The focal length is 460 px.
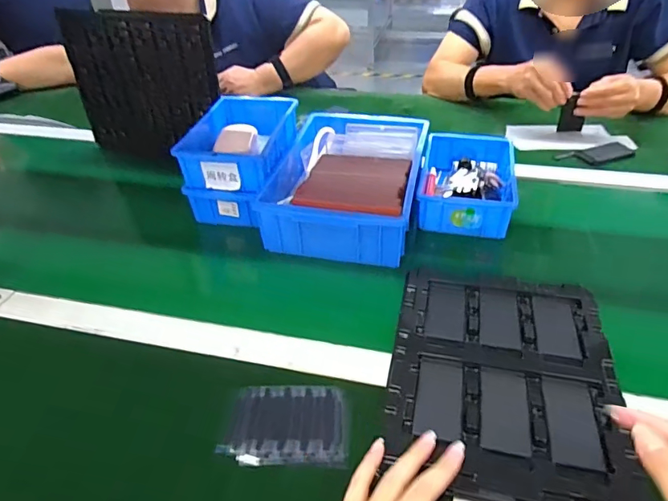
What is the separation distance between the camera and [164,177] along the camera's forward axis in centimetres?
93.6

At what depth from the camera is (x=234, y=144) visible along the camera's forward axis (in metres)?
0.779

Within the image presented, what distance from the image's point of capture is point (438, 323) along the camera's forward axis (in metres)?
0.520

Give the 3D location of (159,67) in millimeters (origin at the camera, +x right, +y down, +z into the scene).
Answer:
(-299, -313, 791)

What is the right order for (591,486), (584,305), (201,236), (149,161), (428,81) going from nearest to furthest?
(591,486)
(584,305)
(201,236)
(149,161)
(428,81)

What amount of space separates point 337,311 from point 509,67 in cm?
56.3

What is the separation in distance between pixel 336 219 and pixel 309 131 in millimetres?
251

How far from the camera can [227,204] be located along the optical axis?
0.678 m

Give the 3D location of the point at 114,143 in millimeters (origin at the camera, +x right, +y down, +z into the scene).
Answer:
(-438, -214, 924)

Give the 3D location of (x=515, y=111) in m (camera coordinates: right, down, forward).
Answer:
(0.380, -0.291, 0.959)

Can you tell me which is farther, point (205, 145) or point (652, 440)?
point (205, 145)

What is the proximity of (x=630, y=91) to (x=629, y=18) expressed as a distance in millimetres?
299

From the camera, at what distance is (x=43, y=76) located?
1.317m

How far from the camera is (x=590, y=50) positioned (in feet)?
3.247

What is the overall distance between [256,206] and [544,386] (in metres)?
0.392

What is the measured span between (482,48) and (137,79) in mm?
733

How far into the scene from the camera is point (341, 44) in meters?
1.077

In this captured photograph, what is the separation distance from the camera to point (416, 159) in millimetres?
664

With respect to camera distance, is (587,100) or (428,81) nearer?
(587,100)

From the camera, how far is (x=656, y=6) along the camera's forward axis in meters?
0.904

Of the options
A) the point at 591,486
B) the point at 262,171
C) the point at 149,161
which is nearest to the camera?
the point at 591,486

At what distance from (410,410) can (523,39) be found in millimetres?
929

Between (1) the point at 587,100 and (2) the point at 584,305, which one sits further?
(1) the point at 587,100
